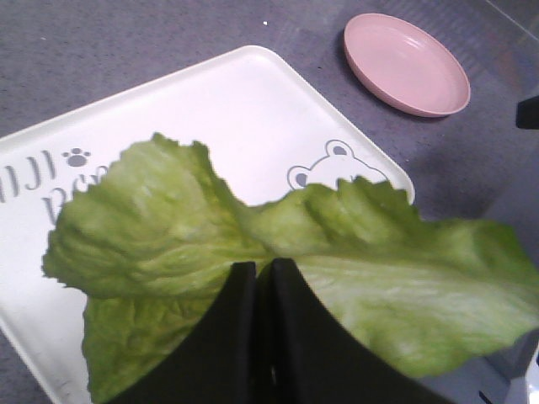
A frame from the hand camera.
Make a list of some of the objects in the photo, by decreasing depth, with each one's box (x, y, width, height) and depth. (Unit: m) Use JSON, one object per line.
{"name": "pink plate", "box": [344, 13, 127, 104], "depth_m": 0.602}
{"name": "white tray", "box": [0, 46, 414, 358], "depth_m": 0.444}

